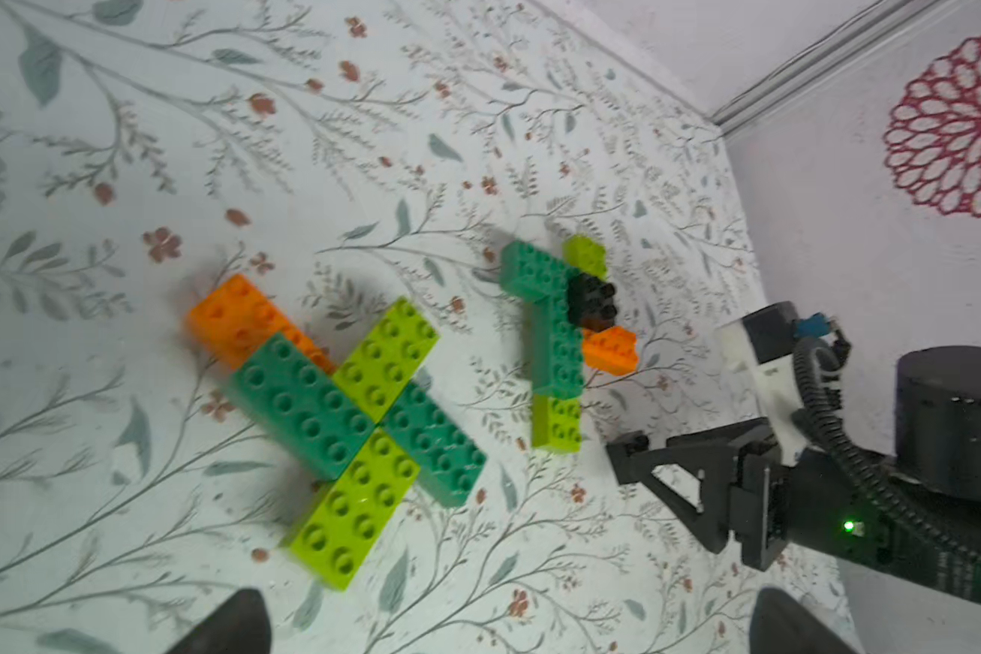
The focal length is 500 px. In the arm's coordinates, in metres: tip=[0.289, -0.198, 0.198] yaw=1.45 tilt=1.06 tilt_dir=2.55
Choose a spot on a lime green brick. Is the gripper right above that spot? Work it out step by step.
Lime green brick: at (334, 541)
Where the gripper would land: (250, 587)
Gap right in the picture ≈ 0.023 m
Gap up in the picture ≈ 0.018 m
Picture right, in the arm's axes = (cos(yaw), sin(yaw)) = (cos(1.45), sin(1.45)) = (0.121, 0.993)
Picture up, in the arm's axes = (-sin(yaw), cos(yaw)) = (-0.993, 0.121)
Move = gap right × picture right + gap up × picture up = 0.023 × (0.121, 0.993) + 0.018 × (-0.993, 0.121) = (-0.015, 0.025) m
Goal = tip + move = (0.289, -0.198) + (-0.015, 0.025) = (0.274, -0.173) m
Length of the move = √((-0.015)² + 0.025²) = 0.029 m
Lined up (within 0.02 m)? 0.029 ≥ 0.02, so no
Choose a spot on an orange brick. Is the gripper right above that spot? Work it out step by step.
Orange brick: at (233, 322)
Where the gripper would land: (250, 587)
Gap right in the picture ≈ -0.033 m
Gap up in the picture ≈ 0.109 m
Picture right, in the arm's axes = (cos(yaw), sin(yaw)) = (cos(1.45), sin(1.45)) = (0.121, 0.993)
Picture up, in the arm's axes = (-sin(yaw), cos(yaw)) = (-0.993, 0.121)
Move = gap right × picture right + gap up × picture up = -0.033 × (0.121, 0.993) + 0.109 × (-0.993, 0.121) = (-0.112, -0.020) m
Goal = tip + move = (0.289, -0.198) + (-0.112, -0.020) = (0.177, -0.218) m
Length of the move = √((-0.112)² + (-0.020)²) = 0.114 m
Lined up (within 0.02 m)? 0.114 ≥ 0.02, so no
